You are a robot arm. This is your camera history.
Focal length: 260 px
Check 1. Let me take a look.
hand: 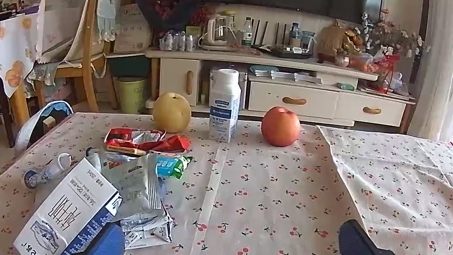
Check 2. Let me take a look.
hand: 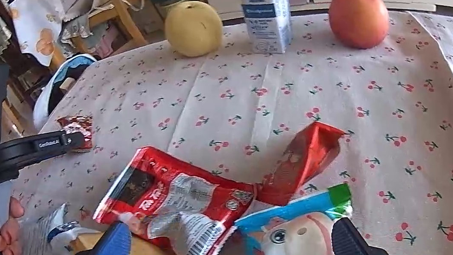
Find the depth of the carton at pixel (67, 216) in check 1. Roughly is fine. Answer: 22 cm or so.
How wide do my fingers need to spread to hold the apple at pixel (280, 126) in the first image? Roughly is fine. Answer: 8 cm wide.
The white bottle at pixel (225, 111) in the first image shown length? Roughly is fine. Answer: 14 cm, roughly.
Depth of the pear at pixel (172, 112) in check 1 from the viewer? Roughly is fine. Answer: 50 cm, roughly.
